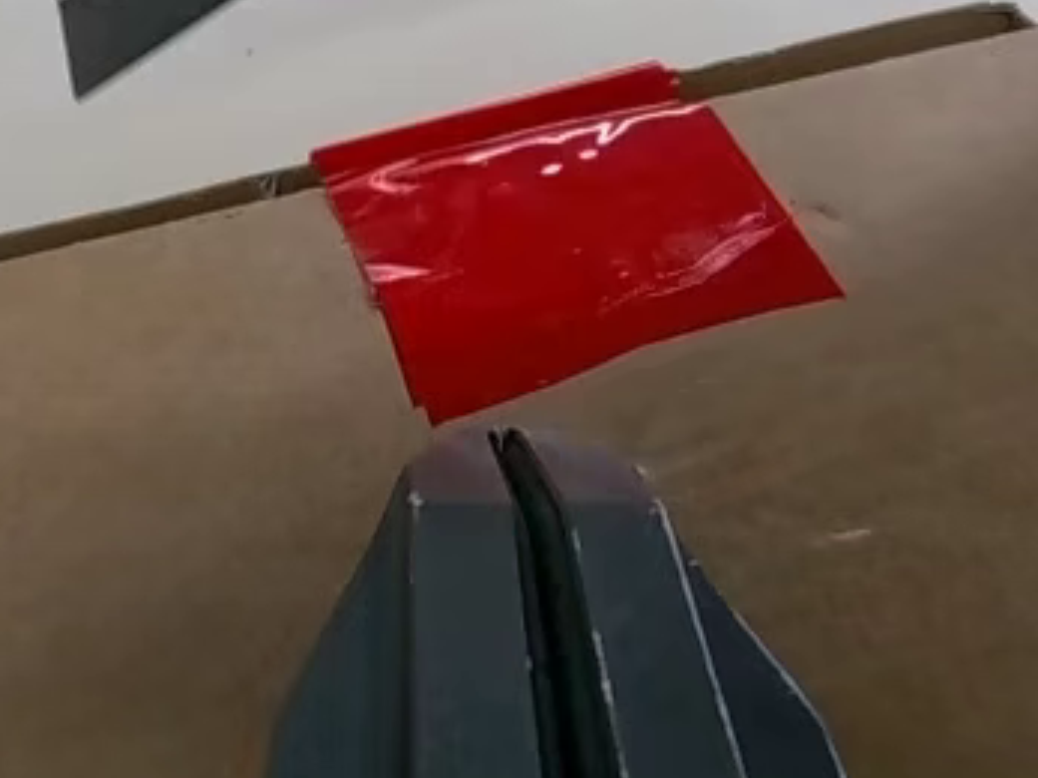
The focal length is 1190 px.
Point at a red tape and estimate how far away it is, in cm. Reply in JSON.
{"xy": [566, 246], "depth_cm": 13.2}
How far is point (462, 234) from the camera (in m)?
0.135
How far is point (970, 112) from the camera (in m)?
0.140
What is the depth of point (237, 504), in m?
0.113
